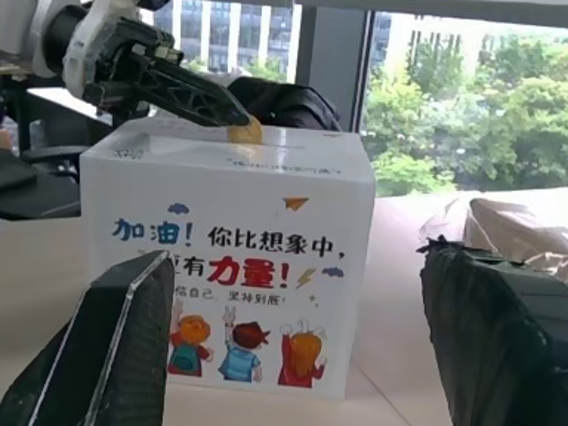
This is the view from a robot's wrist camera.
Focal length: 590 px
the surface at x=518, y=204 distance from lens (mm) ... 475
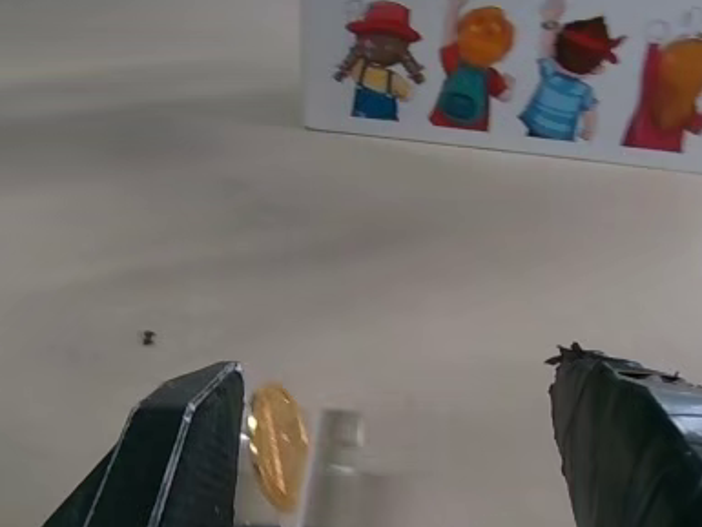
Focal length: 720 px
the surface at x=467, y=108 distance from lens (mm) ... 267
